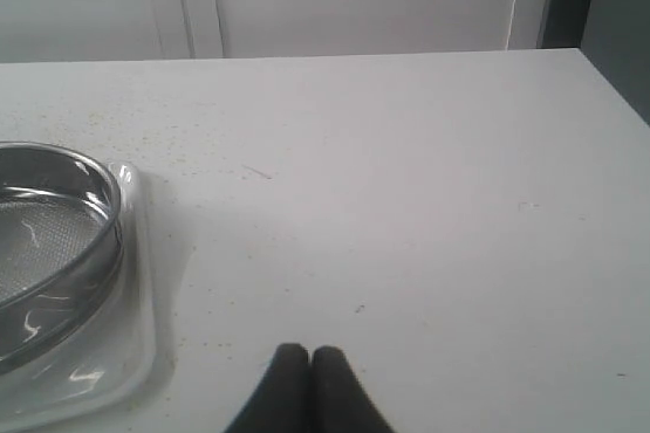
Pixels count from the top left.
| fingertip-to-sieve at (19, 248) distance | 33.8cm |
| the tray at (113, 371) camera range | 32.3cm |
| sideways alignment to the tray at (113, 371) | 10.7cm to the left |
